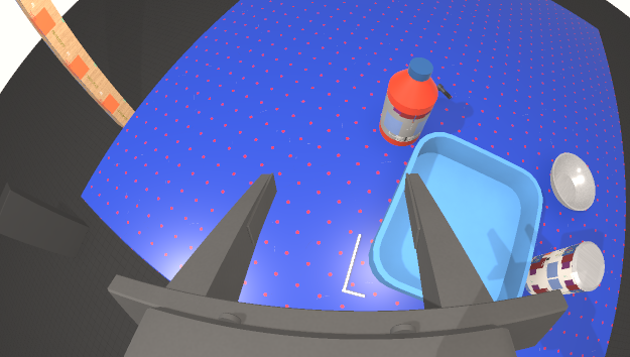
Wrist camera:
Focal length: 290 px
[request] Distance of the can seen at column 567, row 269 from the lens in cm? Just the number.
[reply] 25.0
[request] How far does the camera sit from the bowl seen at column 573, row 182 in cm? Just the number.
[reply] 39.0
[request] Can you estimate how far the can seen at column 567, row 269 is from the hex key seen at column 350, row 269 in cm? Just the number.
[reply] 28.5
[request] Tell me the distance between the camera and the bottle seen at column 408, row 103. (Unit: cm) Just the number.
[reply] 34.9
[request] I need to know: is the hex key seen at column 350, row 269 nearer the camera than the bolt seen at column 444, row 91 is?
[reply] Yes.
